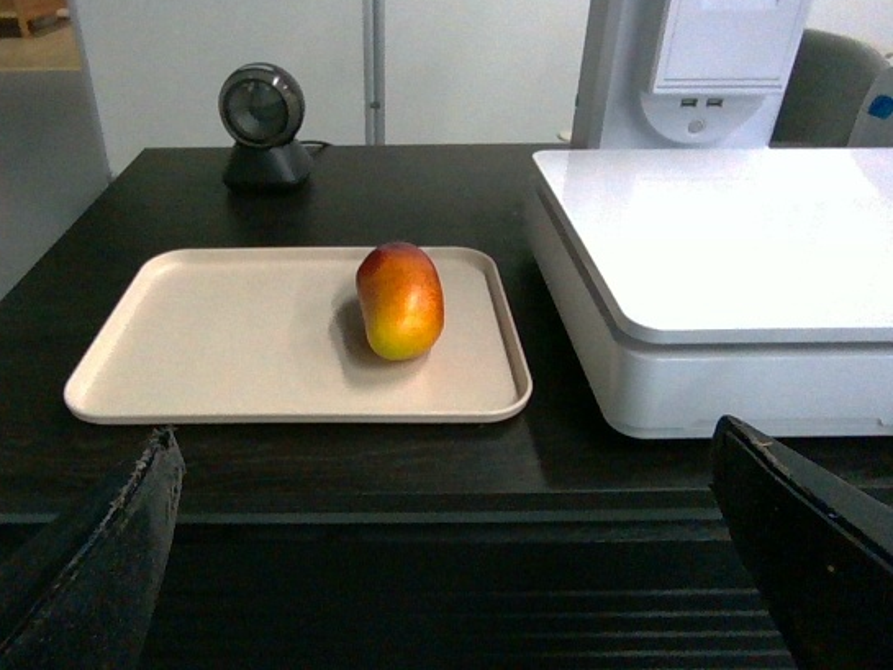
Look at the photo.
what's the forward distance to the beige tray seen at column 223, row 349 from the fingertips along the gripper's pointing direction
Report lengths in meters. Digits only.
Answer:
0.316
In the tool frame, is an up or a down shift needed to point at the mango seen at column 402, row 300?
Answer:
down
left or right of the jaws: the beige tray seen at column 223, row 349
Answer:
left
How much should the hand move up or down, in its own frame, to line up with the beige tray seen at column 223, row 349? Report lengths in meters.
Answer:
down by 0.210
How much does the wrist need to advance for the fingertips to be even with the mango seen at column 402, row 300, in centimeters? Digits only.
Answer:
30.2
